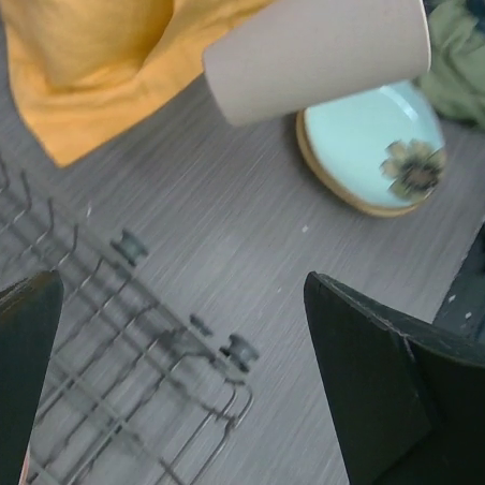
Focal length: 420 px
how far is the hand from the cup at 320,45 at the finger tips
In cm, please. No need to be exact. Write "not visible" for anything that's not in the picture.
18
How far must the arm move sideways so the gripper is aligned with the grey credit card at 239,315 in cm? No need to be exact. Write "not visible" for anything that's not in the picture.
not visible
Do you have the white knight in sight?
No
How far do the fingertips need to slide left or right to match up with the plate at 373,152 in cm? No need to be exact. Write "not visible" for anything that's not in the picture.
right: 23
